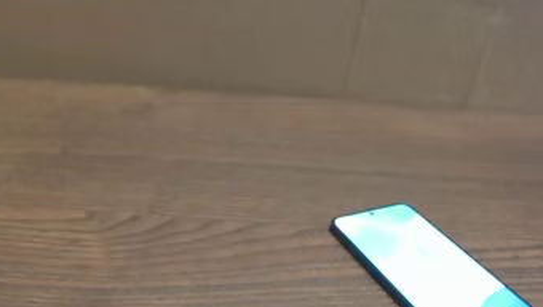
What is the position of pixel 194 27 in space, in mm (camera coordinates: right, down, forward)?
(-90, -144, 591)

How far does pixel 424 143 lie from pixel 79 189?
1.152 feet

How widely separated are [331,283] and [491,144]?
0.307 m

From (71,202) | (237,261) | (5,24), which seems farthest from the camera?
(5,24)

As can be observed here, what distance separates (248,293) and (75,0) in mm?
404

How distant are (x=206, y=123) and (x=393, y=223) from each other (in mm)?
219

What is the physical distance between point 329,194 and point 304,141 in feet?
0.310

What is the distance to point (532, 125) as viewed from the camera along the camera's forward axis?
0.643 metres

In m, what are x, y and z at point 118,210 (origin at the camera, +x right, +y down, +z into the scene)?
(-0.119, 0.044, 0.392)

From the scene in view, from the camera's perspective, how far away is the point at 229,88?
2.063ft

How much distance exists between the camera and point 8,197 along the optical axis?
0.385m

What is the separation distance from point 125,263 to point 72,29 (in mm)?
350

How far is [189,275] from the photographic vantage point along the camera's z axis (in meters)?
0.343

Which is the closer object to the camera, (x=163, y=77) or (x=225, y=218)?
(x=225, y=218)

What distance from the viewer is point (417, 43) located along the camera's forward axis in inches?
24.51

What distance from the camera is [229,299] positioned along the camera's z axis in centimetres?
33.0

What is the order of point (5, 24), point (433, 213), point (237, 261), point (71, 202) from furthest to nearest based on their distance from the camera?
point (5, 24) → point (433, 213) → point (71, 202) → point (237, 261)

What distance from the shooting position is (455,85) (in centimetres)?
65.3

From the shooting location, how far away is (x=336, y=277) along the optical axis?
0.363m

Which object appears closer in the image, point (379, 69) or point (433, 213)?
point (433, 213)

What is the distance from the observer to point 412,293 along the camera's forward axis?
0.350 meters

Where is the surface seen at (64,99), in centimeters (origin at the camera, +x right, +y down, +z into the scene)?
(-22.8, -6.0, 54.7)

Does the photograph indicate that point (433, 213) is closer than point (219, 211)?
No
